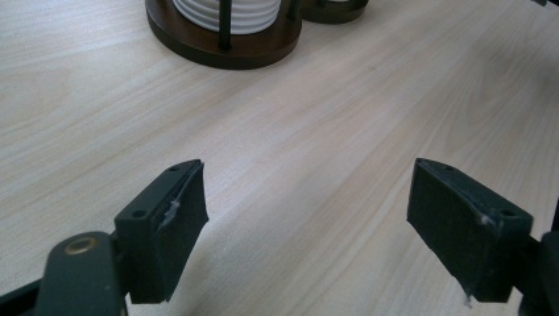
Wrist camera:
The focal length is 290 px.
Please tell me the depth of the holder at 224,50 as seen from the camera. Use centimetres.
Approximately 17.4 centimetres.
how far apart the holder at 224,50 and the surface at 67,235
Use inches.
Looks like 4.9 inches.
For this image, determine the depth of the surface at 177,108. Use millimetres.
It's roughly 157 millimetres from the lens.
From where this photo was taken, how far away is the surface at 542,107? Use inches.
Somewhere near 9.9 inches.
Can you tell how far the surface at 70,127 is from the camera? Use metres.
Somewhere near 0.137 metres.
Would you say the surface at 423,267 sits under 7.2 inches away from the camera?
Yes
